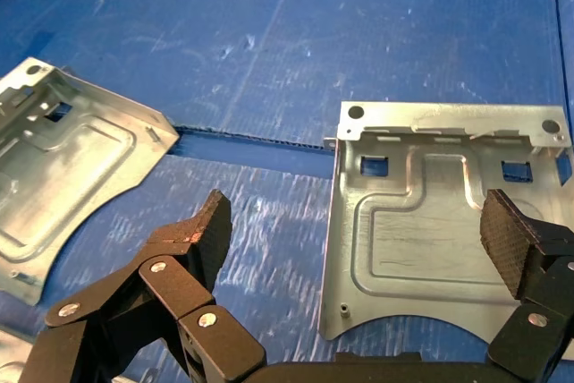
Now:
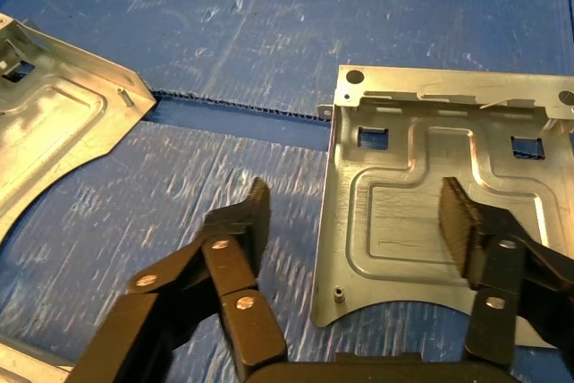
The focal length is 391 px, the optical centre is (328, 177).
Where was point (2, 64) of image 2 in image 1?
[44, 106]
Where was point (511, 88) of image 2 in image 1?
[498, 119]
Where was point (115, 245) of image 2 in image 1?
hidden
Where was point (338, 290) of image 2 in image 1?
[344, 306]
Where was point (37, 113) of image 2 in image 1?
[76, 149]
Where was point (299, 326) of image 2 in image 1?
[310, 339]
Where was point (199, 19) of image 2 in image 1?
[216, 57]
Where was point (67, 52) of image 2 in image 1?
[99, 93]
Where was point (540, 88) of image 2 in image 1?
[525, 118]
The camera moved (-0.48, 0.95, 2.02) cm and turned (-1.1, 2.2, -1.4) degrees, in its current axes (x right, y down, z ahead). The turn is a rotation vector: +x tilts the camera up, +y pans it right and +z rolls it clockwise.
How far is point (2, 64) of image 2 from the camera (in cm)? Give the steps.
Match in image 1: (44, 106)
Lens distortion: small
With the camera's turn undone = (44, 106) rotated by (1.1, -2.2, 1.4) degrees = (21, 89)
Parallax in y = 89 - 64 = 25 px
Pixels from centre = 89 - 177 = -88 px
Depth = (focal length * move down - pixels from centre * move ahead) / parallax = (391 * 0.95 - (-88) * 2.02) / 25 = (371.45 - (-177.76)) / 25 = 549.21 / 25 = 22.0 cm
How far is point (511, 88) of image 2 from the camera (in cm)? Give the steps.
Match in image 1: (498, 119)
Lens distortion: small
With the camera's turn undone = (498, 119) rotated by (1.1, -2.2, 1.4) degrees = (482, 116)
Parallax in x = 482 - 511 = -29 px
Pixels from centre = 482 - 328 = 154 px
Depth = (focal length * move right - pixels from centre * move ahead) / parallax = (391 * (-0.48) - 154 * 2.02) / (-29) = (-187.68 - 311.08) / (-29) = -498.76 / (-29) = 17.2 cm
